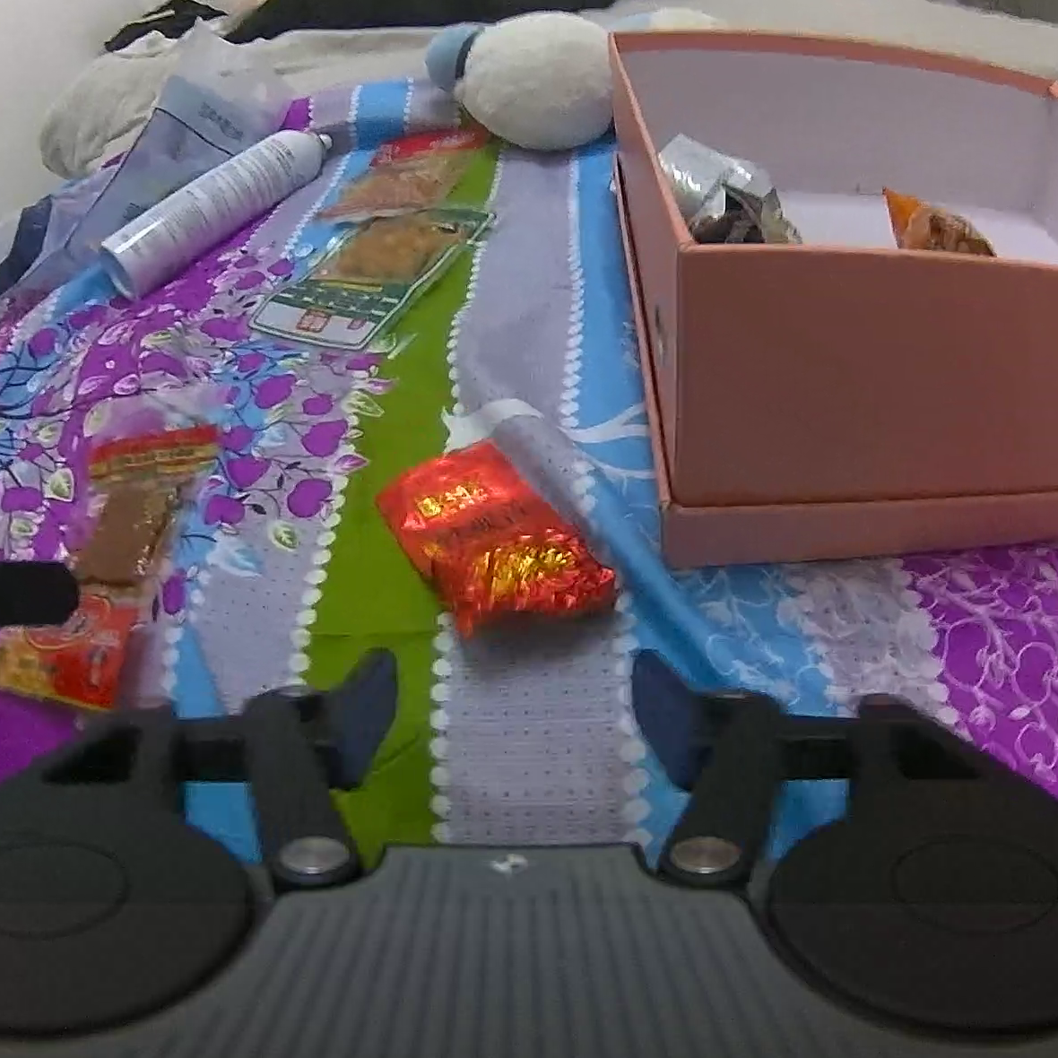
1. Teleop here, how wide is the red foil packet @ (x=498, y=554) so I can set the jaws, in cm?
Looks like 4.9 centimetres.
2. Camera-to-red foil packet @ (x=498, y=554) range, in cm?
Looks like 21.6 centimetres.
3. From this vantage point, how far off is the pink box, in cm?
Its depth is about 16.1 centimetres.
